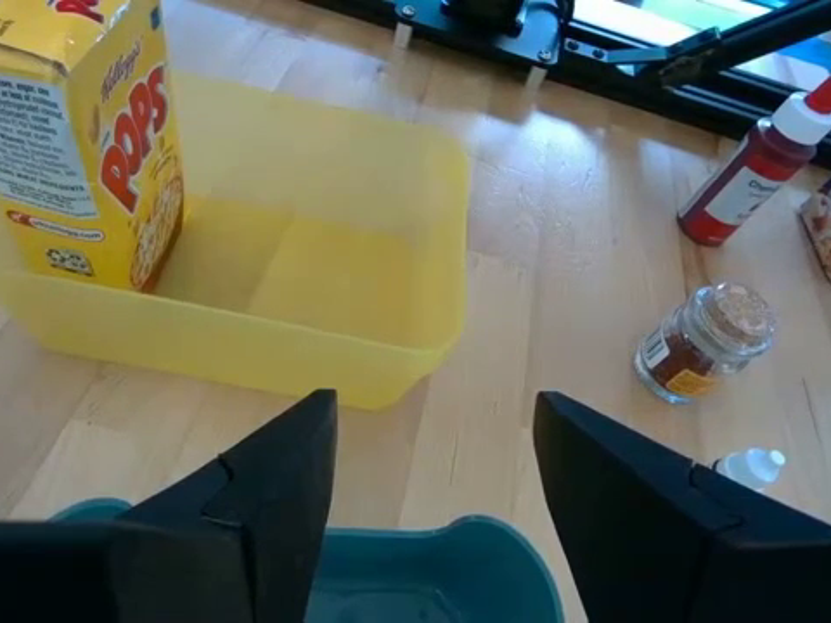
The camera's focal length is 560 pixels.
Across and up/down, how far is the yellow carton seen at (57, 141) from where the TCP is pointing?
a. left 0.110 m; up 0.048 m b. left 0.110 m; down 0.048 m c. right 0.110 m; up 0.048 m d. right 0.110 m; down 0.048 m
a.

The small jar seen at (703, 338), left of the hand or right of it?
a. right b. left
a.

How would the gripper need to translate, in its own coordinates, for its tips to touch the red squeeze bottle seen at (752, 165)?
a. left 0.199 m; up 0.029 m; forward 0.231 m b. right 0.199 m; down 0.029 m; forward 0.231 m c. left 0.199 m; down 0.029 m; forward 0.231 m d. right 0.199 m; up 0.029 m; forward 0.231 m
d.

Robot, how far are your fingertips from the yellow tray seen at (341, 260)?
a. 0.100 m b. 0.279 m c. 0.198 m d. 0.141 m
c.

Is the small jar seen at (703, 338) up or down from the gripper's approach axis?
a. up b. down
b.

